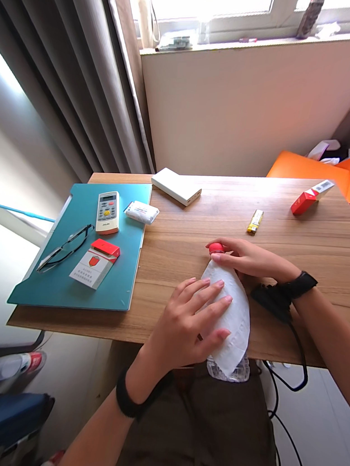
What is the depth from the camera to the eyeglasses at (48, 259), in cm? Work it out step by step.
Edges: (40, 272), (93, 225)
True size across the line of sight ≈ 16.7 cm
Apparent size = √((93 − 40)² + (272 − 225)²) = 71 px
Focal length ≈ 160 px
Distance = focal length × true size / apparent size = 160 × 16.7 / 71 = 37.6 cm
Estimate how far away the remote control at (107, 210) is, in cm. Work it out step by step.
Edges: (107, 192), (107, 234)
True size across the line of sight ≈ 11.4 cm
Apparent size = 234 − 192 = 42 px
Distance = focal length × true size / apparent size = 160 × 11.4 / 42 = 43.4 cm
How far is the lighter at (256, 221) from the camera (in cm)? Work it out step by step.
Edges: (260, 210), (249, 234)
True size across the line of sight ≈ 7.3 cm
Apparent size = √((260 − 249)² + (234 − 210)²) = 26 px
Distance = focal length × true size / apparent size = 160 × 7.3 / 26 = 44.9 cm
